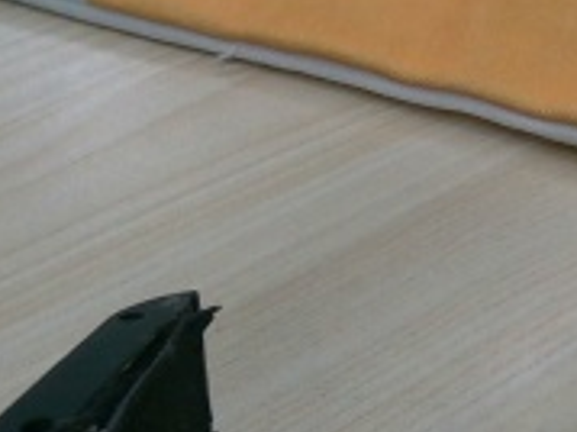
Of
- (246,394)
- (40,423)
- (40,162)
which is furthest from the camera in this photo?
(40,162)

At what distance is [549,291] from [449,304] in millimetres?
22

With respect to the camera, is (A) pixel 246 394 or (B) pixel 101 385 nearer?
(B) pixel 101 385

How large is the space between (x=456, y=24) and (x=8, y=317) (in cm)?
13.9

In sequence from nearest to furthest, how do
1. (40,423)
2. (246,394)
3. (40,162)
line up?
(40,423) < (246,394) < (40,162)

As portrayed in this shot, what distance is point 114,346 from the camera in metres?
0.083

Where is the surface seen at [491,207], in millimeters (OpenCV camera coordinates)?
(49, -2, 165)

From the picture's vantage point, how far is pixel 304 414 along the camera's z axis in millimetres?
139

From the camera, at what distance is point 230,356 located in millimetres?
150

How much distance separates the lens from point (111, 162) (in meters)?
0.190

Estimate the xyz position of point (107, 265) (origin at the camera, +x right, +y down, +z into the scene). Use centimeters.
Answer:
(-4.0, 1.2, 16.9)

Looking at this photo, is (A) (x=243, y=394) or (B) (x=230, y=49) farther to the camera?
(B) (x=230, y=49)

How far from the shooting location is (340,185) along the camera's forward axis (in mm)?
175

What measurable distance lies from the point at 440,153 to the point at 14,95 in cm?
11.8

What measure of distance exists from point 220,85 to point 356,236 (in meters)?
0.065

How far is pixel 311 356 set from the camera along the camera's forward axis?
0.481 ft

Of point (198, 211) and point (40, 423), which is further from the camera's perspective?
point (198, 211)

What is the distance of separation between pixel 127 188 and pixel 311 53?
6.4 cm

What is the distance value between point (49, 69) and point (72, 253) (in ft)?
0.220

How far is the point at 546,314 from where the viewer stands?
0.143m

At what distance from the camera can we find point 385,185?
17.3cm

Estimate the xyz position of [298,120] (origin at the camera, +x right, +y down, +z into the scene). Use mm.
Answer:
(3, -25, 191)

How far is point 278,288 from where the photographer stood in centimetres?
15.9
